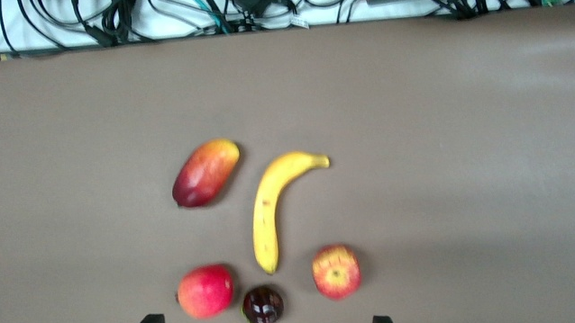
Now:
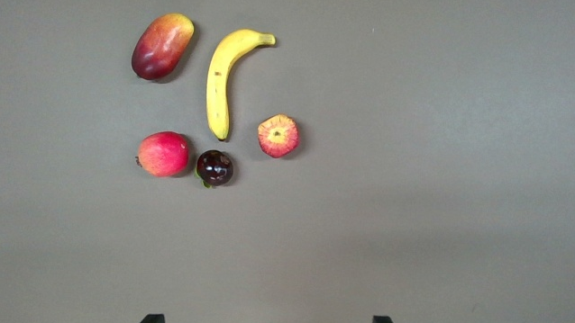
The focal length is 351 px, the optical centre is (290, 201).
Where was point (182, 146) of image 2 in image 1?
[226, 284]
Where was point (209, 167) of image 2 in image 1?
[257, 308]
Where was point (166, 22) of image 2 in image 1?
[209, 152]
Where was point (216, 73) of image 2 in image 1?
[264, 202]
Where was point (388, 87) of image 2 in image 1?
[463, 208]
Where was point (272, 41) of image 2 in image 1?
[326, 163]
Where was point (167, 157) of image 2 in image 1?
[209, 298]
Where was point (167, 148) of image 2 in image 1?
[209, 289]
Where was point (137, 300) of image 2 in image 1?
out of view
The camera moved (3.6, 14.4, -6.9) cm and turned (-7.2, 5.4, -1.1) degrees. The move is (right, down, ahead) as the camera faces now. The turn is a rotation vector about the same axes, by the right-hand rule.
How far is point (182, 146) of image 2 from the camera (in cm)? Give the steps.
In image 1: (226, 284)
Lens distortion: small
With the camera's turn undone = (226, 284) rotated by (7.2, -5.4, 1.1) degrees = (192, 238)
Parallax in y = 238 - 146 = 92 px
Pixels from centre = 238 - 201 = 37 px
Depth = (focal length * move down - pixels from centre * move ahead) / parallax = (351 * 14.4 - 37 * (-6.9)) / 92 = (5054.4 - (-255.3)) / 92 = 5309.7 / 92 = 57.7 cm
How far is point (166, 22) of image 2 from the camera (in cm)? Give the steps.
In image 1: (209, 152)
Lens distortion: small
With the camera's turn undone = (209, 152) rotated by (7.2, -5.4, 1.1) degrees = (172, 102)
Parallax in y = 102 - 22 = 80 px
Pixels from centre = 102 - 201 = -99 px
Depth = (focal length * move down - pixels from centre * move ahead) / parallax = (351 * 14.4 - (-99) * (-6.9)) / 80 = (5054.4 - 683.1) / 80 = 4371.3 / 80 = 54.6 cm
